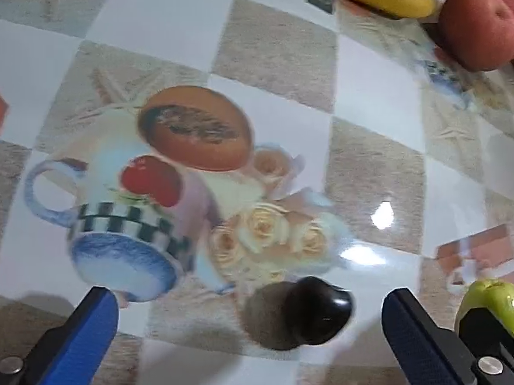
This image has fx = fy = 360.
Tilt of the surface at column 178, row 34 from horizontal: 0 deg
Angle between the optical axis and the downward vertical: 25 deg
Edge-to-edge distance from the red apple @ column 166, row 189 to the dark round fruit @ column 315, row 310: 2.3 inches
